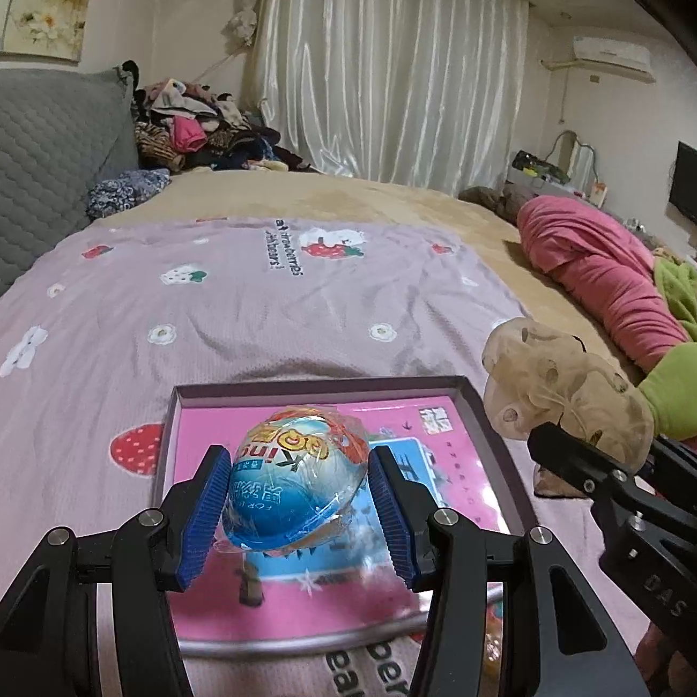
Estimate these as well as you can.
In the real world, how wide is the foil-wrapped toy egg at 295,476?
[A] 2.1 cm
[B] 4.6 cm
B
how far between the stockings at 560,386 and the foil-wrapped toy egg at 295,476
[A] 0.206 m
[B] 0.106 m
B
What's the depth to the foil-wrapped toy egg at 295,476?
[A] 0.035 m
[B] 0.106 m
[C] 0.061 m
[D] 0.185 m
B
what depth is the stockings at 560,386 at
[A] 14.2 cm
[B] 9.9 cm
B
